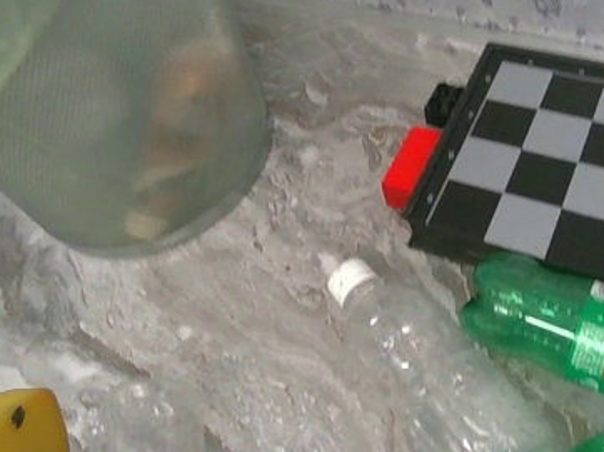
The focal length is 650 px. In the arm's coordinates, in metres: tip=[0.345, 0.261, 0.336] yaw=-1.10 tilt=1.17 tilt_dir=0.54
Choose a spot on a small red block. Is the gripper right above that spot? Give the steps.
Small red block: at (406, 169)
Spot straight below the gripper: below the picture
Error right in the picture: about -0.026 m
Error up in the picture: about 0.280 m
Picture right, in the arm's axes = (cos(yaw), sin(yaw)) = (cos(-1.10), sin(-1.10)) = (0.454, -0.891)
Picture up, in the arm's axes = (-sin(yaw), cos(yaw)) = (0.891, 0.454)
Move = error right * picture right + error up * picture up = -0.026 * (0.454, -0.891) + 0.280 * (0.891, 0.454) = (0.238, 0.150) m
New position = tip + move = (0.345, 0.261) + (0.238, 0.150) = (0.583, 0.411) m
Distance to move = sqrt(0.238^2 + 0.150^2) = 0.281 m
Lined up (within 0.02 m)? 0.281 >= 0.02, so no
